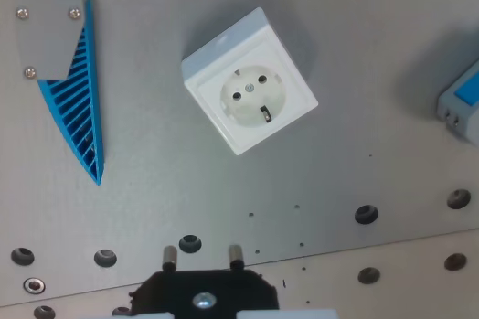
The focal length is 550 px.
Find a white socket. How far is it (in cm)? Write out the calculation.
Position in the image: (243, 79)
Opposite edges: (217, 36), (275, 131)
Size in the image = √((275 − 217)² + (131 − 36)²) = 111 px
True size ≈ 7.1 cm
Distance = focal length × true size / size in the image = 550 × 7.1 / 111 = 35.2 cm
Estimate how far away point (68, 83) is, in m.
0.348
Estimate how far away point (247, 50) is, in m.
0.322
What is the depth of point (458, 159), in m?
0.415
